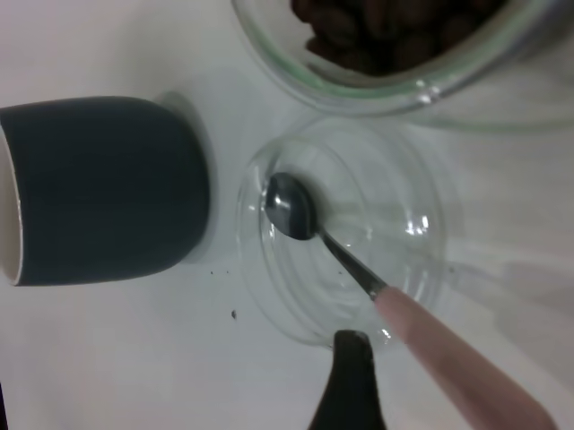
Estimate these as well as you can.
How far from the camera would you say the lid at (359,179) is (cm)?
19.6

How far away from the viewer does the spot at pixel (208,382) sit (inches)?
12.1

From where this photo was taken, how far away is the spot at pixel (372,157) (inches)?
7.5

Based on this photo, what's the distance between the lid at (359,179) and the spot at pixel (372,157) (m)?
0.010

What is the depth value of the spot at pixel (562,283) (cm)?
14.5

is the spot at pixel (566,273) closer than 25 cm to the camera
yes

